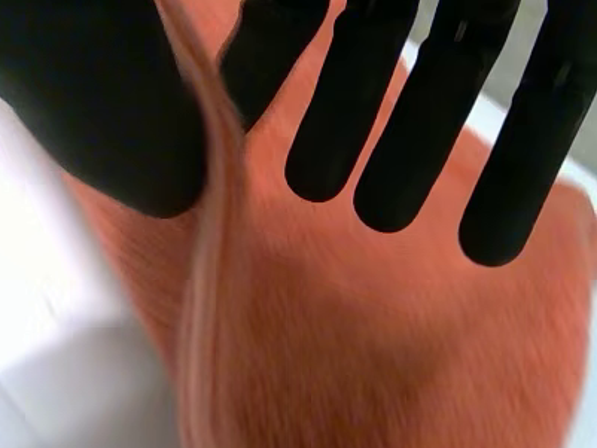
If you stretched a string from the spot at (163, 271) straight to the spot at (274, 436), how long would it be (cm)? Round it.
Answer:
6
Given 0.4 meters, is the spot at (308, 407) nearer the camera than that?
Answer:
yes
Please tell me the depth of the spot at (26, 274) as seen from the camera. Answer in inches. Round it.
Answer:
6
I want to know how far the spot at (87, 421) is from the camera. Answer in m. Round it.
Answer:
0.14
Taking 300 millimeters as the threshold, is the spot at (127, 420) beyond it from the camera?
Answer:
no
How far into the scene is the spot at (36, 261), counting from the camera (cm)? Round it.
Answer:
16
